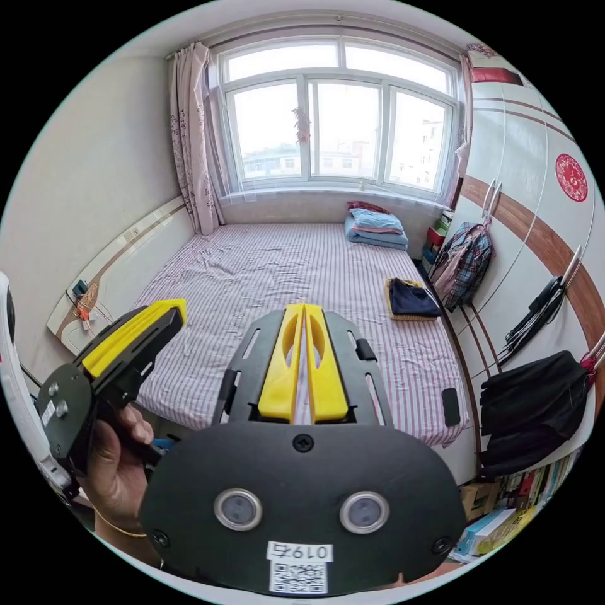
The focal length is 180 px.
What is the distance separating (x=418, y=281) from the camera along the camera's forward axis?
1.141m

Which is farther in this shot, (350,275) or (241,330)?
(350,275)

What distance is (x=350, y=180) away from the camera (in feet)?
5.427

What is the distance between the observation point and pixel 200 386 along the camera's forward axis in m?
0.735

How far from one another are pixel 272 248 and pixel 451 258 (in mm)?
1577

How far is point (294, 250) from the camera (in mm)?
1446

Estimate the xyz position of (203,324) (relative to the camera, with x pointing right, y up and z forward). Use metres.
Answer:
(-0.628, -0.115, 0.985)

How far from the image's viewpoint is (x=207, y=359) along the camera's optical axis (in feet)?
2.733

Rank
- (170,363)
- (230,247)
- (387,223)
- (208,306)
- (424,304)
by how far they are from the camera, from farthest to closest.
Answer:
1. (230,247)
2. (387,223)
3. (208,306)
4. (424,304)
5. (170,363)

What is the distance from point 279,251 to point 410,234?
5.175ft

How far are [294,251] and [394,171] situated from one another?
4.962ft

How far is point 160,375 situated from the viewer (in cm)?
74.6

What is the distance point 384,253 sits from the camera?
1.383 metres

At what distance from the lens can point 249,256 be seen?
1.422m

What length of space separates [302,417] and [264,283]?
34.71 inches

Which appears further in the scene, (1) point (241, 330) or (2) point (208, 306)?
(2) point (208, 306)

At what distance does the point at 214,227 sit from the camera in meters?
1.785

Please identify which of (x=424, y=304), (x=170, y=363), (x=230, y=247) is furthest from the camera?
(x=230, y=247)

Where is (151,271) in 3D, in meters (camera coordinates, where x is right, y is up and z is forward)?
(-1.392, 0.305, 1.228)

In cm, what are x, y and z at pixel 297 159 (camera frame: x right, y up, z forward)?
(-7.3, 160.2, 154.4)

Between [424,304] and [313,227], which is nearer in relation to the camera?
[424,304]

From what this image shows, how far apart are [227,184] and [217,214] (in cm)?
37.3

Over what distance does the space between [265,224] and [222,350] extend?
59.25 inches
